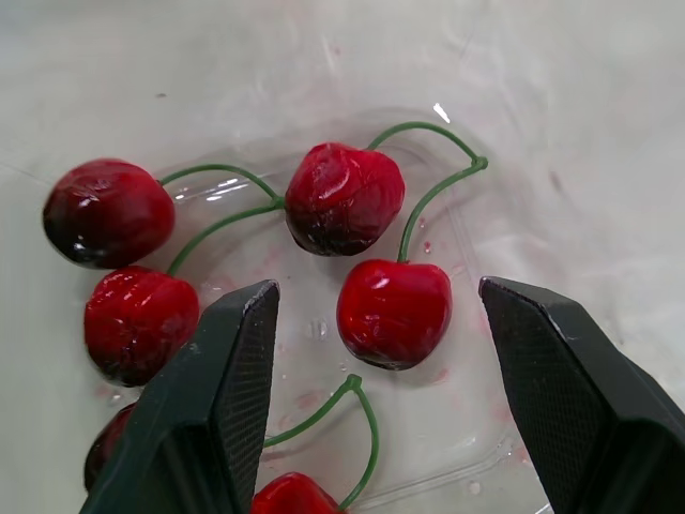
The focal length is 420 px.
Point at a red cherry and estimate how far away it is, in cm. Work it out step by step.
Location: (346, 190)
Edges: (288, 189), (396, 214)
Size in pixels = sqrt((396 - 288)^2 + (214 - 189)^2) = 111 px
True size: about 3.1 cm
Distance = focal length * true size / size in pixels = 420 * 3.1 / 111 = 11.7 cm
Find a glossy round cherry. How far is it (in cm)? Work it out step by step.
Location: (141, 316)
Edges: (95, 363), (173, 279)
Size in pixels = sqrt((173 - 95)^2 + (363 - 279)^2) = 115 px
True size: about 2.8 cm
Distance = focal length * true size / size in pixels = 420 * 2.8 / 115 = 10.2 cm
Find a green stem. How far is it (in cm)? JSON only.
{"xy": [353, 384], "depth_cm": 12.3}
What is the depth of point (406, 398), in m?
0.12
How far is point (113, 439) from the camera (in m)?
0.10
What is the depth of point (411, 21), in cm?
14.3
